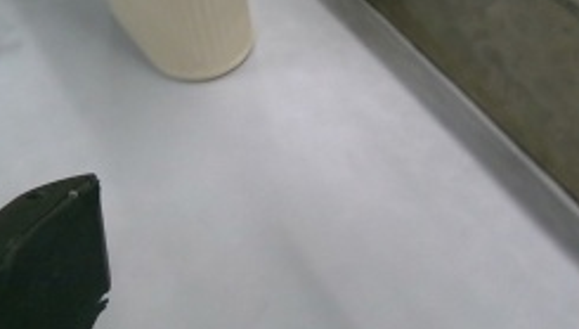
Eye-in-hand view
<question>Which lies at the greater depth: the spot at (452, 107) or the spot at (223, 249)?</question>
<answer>It would be the spot at (452, 107).</answer>
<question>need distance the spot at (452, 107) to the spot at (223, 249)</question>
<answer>~127mm</answer>
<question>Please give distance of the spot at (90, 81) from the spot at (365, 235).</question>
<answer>160mm or so.</answer>
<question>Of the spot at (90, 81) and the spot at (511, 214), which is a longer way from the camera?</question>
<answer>My answer is the spot at (90, 81).</answer>
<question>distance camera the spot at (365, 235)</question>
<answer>I'd estimate 211mm.</answer>
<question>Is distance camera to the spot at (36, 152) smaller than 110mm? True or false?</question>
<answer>False</answer>
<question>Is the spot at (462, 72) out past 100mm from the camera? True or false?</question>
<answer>True</answer>
